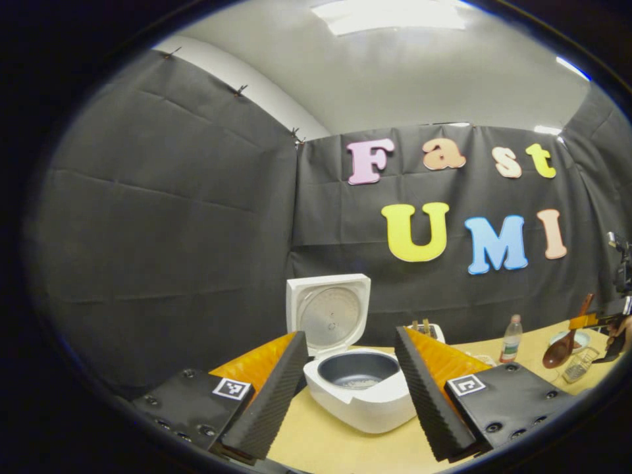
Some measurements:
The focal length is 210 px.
Answer this for the image: the bottle at pixel <510, 339> closer to the camera than the point at <358, 237>?
[a] Yes
[b] No
a
Answer this for the image: the point at <390, 361> closer to the camera than the point at <509, 313>?
[a] Yes
[b] No
a
Answer this for the image: the point at <410, 163> closer to the camera than the point at <322, 83>?
[a] Yes
[b] No
a
Answer this for the image: the point at <274, 149> closer to the camera than the point at <173, 293>?
[a] Yes
[b] No
b
I want to know how far the point at <410, 163> is from the bottle at pixel <510, 339>.
[a] 203.0 cm
[b] 112.3 cm
b
